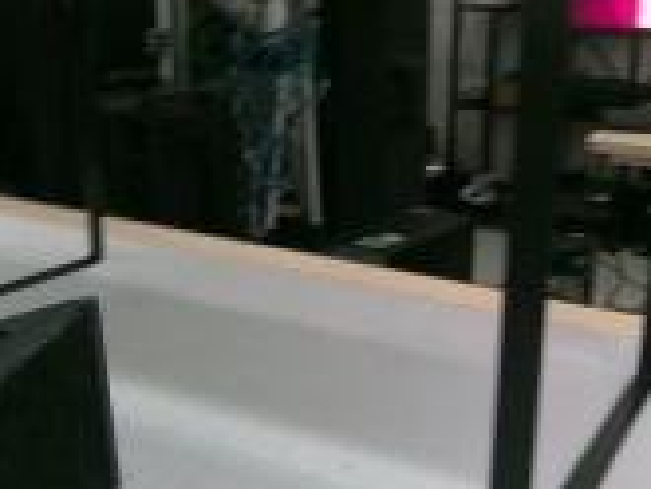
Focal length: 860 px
what is distance of the surface at (254, 96) to the camera
Round it. Don't use digits.
Two hundred forty-four centimetres
What's nearer the camera in this picture, the surface at (313, 37) or the surface at (337, 254)?
The surface at (337, 254)
I want to know how far the surface at (522, 187) is from the camera. Round it. Don't use digits.
Twenty-one centimetres
